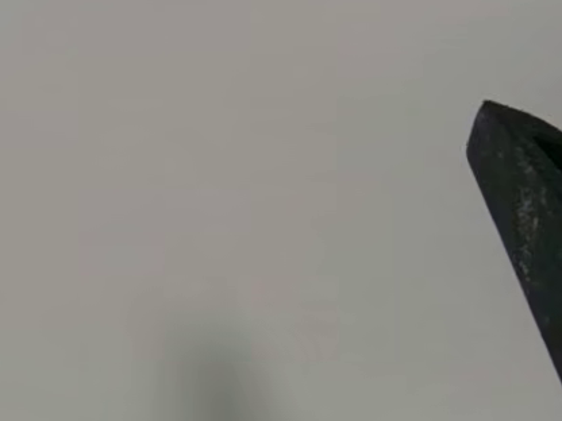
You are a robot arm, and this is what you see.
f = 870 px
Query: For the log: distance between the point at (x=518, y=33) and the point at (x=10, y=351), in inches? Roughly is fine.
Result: Around 7 in.
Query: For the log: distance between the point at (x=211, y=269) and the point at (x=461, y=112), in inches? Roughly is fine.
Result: Around 3 in.
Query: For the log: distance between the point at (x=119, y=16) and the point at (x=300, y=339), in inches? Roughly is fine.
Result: Around 5 in.
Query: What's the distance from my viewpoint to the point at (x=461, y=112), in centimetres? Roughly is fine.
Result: It's roughly 25 cm from the lens.
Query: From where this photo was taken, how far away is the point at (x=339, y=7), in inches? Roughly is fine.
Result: The depth is 11 in.
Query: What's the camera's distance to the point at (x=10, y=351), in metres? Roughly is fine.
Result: Estimated at 0.20 m.
